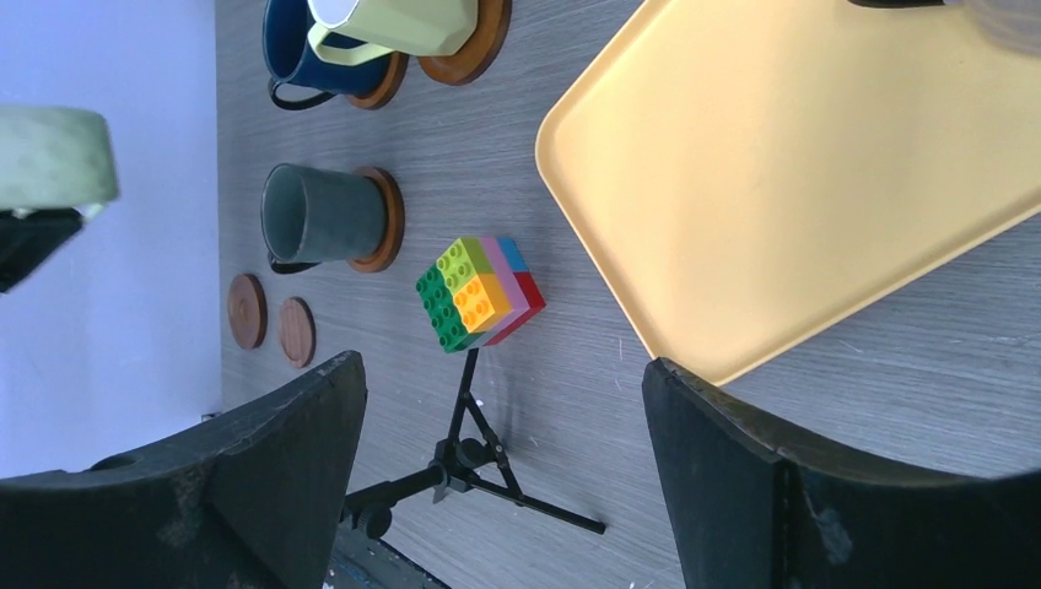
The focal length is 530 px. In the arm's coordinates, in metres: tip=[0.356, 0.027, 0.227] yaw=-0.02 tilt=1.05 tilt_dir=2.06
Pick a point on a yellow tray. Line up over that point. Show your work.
Yellow tray: at (789, 144)
Going straight down, the gripper lands at: (740, 327)
Error right in the picture ~ 0.028 m
Error up in the picture ~ 0.103 m
Picture right, in the arm's axes = (cos(yaw), sin(yaw)) = (cos(-0.02), sin(-0.02)) = (1.000, -0.020)
Picture up, in the arm's axes = (-sin(yaw), cos(yaw)) = (0.020, 1.000)
Move = error right * picture right + error up * picture up = 0.028 * (1.000, -0.020) + 0.103 * (0.020, 1.000) = (0.030, 0.102) m
Target = tip + move = (0.356, 0.027) + (0.030, 0.102) = (0.386, 0.129) m
Distance to move = sqrt(0.030**2 + 0.102**2) = 0.106 m
Lined up already (within 0.02 m)? 0.106 >= 0.02, so no
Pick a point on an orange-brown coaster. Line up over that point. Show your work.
Orange-brown coaster: at (457, 68)
Going straight down, the gripper lands at: (740, 327)
Error right in the picture ~ -0.224 m
Error up in the picture ~ 0.209 m
Picture right, in the arm's axes = (cos(yaw), sin(yaw)) = (cos(-0.02), sin(-0.02)) = (1.000, -0.020)
Picture up, in the arm's axes = (-sin(yaw), cos(yaw)) = (0.020, 1.000)
Move = error right * picture right + error up * picture up = -0.224 * (1.000, -0.020) + 0.209 * (0.020, 1.000) = (-0.220, 0.213) m
Target = tip + move = (0.356, 0.027) + (-0.220, 0.213) = (0.136, 0.240) m
Distance to move = sqrt((-0.220)**2 + 0.213**2) = 0.306 m
Lined up already (within 0.02 m)? 0.306 >= 0.02, so no
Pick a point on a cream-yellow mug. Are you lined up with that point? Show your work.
Cream-yellow mug: at (417, 27)
Going straight down, the gripper lands at: (740, 327)
Error right in the picture ~ -0.206 m
Error up in the picture ~ 0.216 m
Picture right, in the arm's axes = (cos(yaw), sin(yaw)) = (cos(-0.02), sin(-0.02)) = (1.000, -0.020)
Picture up, in the arm's axes = (-sin(yaw), cos(yaw)) = (0.020, 1.000)
Move = error right * picture right + error up * picture up = -0.206 * (1.000, -0.020) + 0.216 * (0.020, 1.000) = (-0.202, 0.220) m
Target = tip + move = (0.356, 0.027) + (-0.202, 0.220) = (0.154, 0.247) m
Distance to move = sqrt((-0.202)**2 + 0.220**2) = 0.299 m
Lined up (within 0.02 m)? 0.299 >= 0.02, so no
